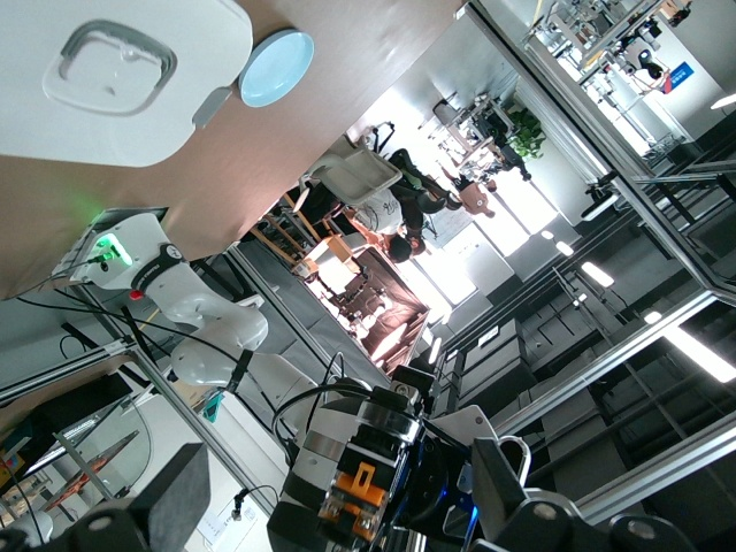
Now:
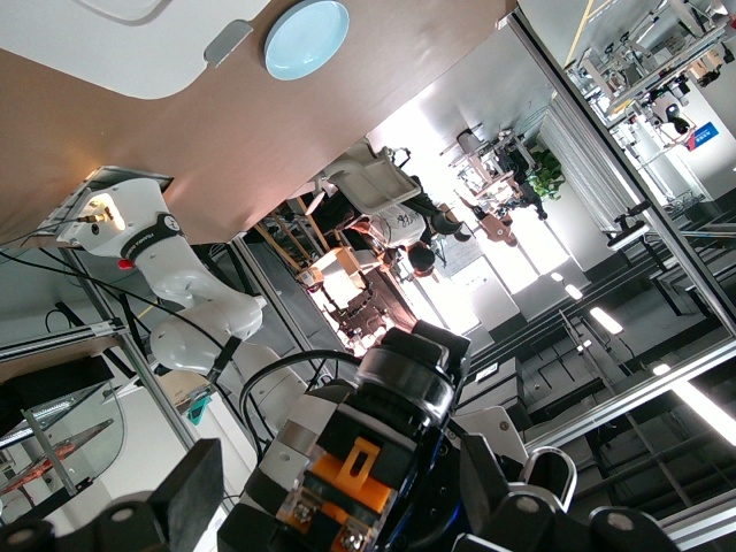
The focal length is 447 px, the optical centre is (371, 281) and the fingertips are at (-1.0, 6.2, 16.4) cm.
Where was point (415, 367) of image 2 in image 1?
[391, 413]
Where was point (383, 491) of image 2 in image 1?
[379, 492]
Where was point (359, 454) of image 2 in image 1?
[363, 473]
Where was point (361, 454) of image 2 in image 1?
[364, 472]
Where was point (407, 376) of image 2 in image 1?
[387, 420]
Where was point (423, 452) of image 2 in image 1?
[412, 455]
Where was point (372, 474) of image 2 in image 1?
[372, 483]
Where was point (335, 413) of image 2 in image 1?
[345, 448]
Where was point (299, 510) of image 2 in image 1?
[331, 509]
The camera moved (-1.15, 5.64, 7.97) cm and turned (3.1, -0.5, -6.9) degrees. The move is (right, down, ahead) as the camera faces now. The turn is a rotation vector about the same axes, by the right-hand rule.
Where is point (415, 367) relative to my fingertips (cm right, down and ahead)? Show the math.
Match in image 1: (391, 413)
Lens distortion: small
Corrected for the turn = (391, 413) rotated by (-3.1, 0.5, 6.9) degrees = (378, 441)
Parallax in y = 441 − 367 = 74 px
Pixels from centre = 441 − 281 = 160 px
Depth = (focal length × move down − pixels from centre × move ahead) ÷ parallax = (447 × 5.64 − 160 × 7.97) ÷ 74 = (2521.08 − 1275.2) ÷ 74 = 1245.88 ÷ 74 = 16.8 cm
Right of the camera = (x − centre x) × depth ÷ focal length = (415 − 371) × 16.8 ÷ 447 = 1.7 cm
Down from the camera = (y − centre y) × depth ÷ focal length = (367 − 281) × 16.8 ÷ 447 = 3.2 cm
From the fingertips = (right, down, depth) − fingertips = (1.7, 3.2, 16.8) − (-1.0, 6.2, 16.4) = (2.7, -3.0, 0.4) cm
Between the fingers? no
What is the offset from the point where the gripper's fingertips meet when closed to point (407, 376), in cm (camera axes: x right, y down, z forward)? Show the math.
Match in image 1: (387, 420)
Lens distortion: small
Corrected for the turn = (387, 420) rotated by (-3.1, 0.5, 6.9) degrees = (373, 448)
Parallax in y = 448 − 376 = 72 px
Pixels from centre = 448 − 281 = 167 px
Depth = (focal length × move down − pixels from centre × move ahead) ÷ parallax = (447 × 5.64 − 167 × 7.97) ÷ 72 = (2521.08 − 1330.99) ÷ 72 = 1190.09 ÷ 72 = 16.5 cm
Right of the camera = (x − centre x) × depth ÷ focal length = (407 − 371) × 16.5 ÷ 447 = 1.3 cm
Down from the camera = (y − centre y) × depth ÷ focal length = (376 − 281) × 16.5 ÷ 447 = 3.5 cm
From the fingertips = (right, down, depth) − fingertips = (1.3, 3.5, 16.5) − (-1.0, 6.2, 16.4) = (2.3, -2.7, 0.1) cm
Between the fingers? no
